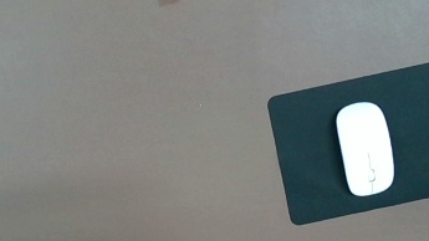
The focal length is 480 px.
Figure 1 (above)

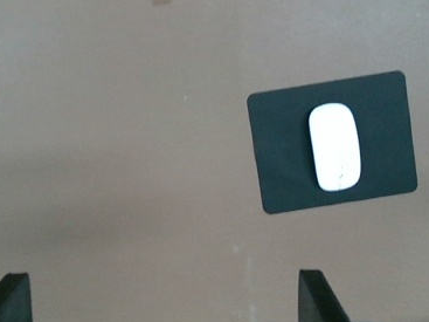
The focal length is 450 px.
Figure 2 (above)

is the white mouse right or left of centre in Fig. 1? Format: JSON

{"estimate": "right"}

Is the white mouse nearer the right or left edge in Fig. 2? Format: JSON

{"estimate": "right"}

